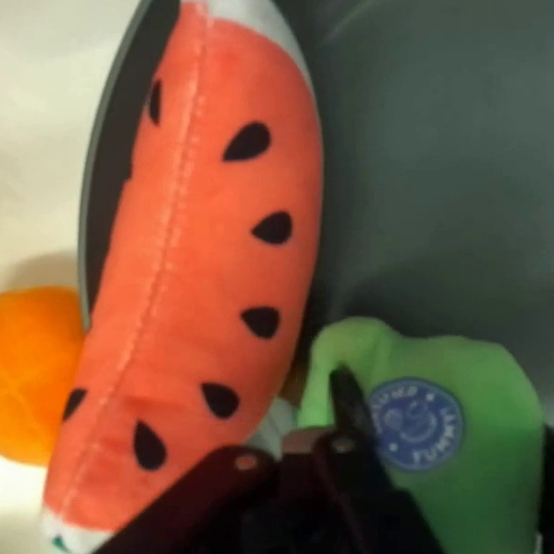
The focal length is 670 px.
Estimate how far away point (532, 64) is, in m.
0.16
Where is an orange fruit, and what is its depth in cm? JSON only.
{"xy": [17, 377], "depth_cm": 19.1}
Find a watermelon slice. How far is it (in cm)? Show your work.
Pixel: (210, 247)
Endpoints: (105, 259), (303, 311)
Size in pixels = √((303 - 105)² + (311 - 259)²) = 205 px
Real size ≈ 5.0 cm
Depth = focal length × real size / size in pixels = 670 × 5.0 / 205 = 16.3 cm
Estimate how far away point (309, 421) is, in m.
0.16
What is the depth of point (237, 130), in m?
0.15
